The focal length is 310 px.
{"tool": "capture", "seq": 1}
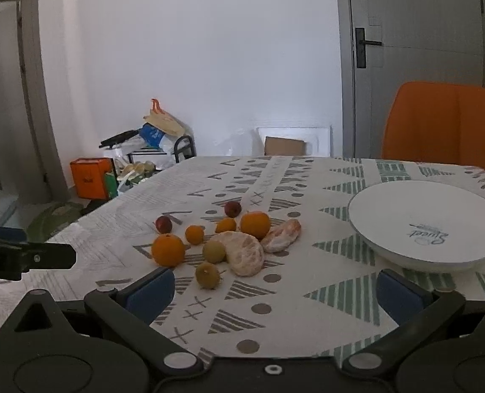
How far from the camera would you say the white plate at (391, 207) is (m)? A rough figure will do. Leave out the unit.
0.4
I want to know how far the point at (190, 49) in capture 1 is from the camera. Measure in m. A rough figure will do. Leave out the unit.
1.9
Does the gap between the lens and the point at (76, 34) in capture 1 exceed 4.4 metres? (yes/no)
no
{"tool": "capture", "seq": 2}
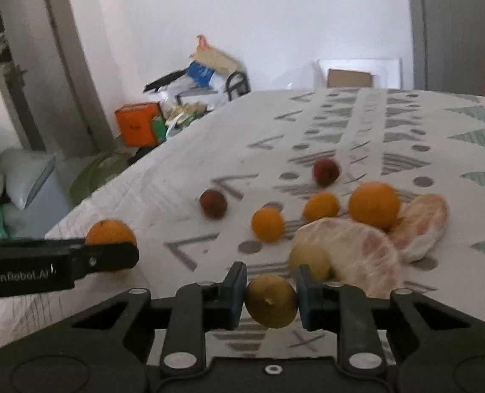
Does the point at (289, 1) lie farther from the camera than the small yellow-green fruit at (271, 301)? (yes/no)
yes
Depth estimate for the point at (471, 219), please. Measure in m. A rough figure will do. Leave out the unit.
0.2
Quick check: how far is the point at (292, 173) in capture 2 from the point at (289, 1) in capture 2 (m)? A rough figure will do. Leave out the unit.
1.6
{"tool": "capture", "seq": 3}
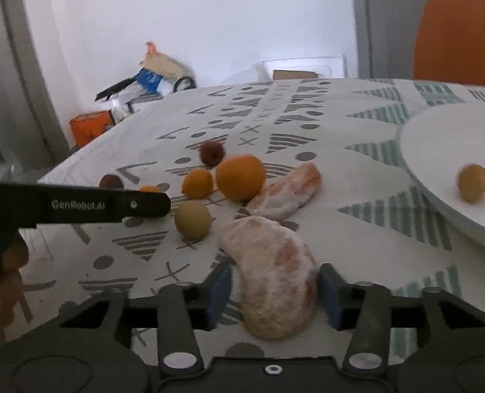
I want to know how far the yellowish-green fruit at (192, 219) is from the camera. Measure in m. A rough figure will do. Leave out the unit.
0.2
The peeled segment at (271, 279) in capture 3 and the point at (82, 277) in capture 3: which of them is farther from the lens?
point at (82, 277) in capture 3
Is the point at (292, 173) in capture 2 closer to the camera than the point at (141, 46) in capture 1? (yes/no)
yes
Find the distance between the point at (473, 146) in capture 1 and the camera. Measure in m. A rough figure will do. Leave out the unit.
0.7
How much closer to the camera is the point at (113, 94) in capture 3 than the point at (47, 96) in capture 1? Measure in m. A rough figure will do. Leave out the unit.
0.4
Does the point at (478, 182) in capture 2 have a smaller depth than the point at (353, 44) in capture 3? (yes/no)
yes
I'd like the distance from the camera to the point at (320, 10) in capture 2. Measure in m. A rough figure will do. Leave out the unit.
1.4
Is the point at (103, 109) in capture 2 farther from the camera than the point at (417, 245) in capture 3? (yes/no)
yes
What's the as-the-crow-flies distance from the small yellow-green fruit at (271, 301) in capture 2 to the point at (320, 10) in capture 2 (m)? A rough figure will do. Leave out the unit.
1.7
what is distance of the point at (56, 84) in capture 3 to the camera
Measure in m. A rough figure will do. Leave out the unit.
2.2
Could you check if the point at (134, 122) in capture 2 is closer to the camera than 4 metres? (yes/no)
yes
